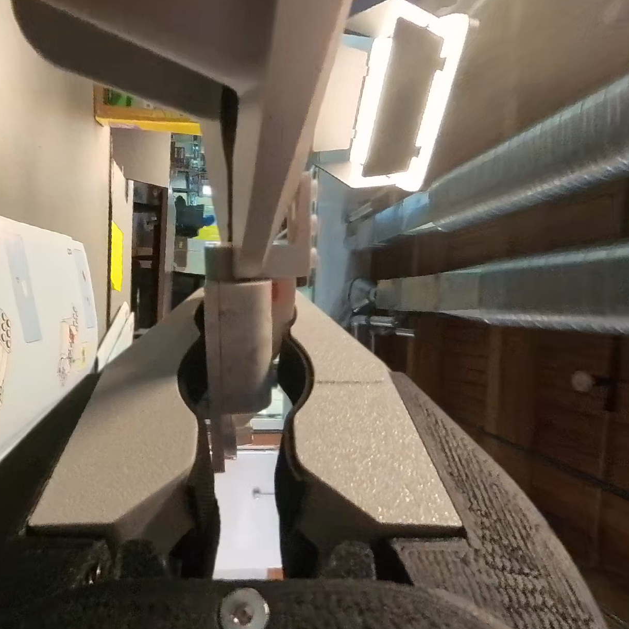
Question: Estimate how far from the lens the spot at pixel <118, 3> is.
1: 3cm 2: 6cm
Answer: 2

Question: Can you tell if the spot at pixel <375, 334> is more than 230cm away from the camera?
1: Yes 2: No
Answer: 1

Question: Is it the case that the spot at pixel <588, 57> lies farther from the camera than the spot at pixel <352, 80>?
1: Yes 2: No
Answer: 1

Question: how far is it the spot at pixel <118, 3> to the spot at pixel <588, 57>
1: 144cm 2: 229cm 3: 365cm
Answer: 3

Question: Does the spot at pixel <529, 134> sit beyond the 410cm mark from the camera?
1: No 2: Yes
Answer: 1

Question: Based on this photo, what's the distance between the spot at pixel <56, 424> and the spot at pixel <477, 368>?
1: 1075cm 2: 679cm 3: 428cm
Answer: 3

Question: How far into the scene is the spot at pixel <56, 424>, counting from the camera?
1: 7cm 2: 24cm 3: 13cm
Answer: 1

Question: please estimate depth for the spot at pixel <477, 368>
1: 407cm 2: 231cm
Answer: 1

